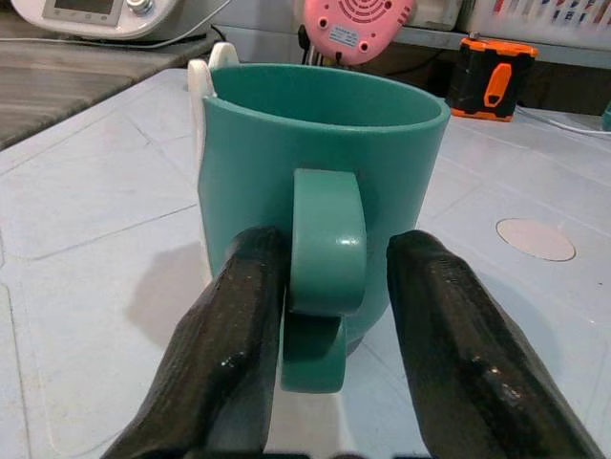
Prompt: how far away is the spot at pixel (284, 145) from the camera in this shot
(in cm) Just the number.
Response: 9.5

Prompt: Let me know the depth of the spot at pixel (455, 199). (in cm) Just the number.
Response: 28.1

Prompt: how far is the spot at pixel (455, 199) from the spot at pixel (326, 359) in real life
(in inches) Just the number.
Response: 8.7

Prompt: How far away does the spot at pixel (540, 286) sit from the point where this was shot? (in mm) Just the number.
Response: 204

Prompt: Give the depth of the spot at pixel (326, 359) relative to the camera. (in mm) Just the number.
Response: 92

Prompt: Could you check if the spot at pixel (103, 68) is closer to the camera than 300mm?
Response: no

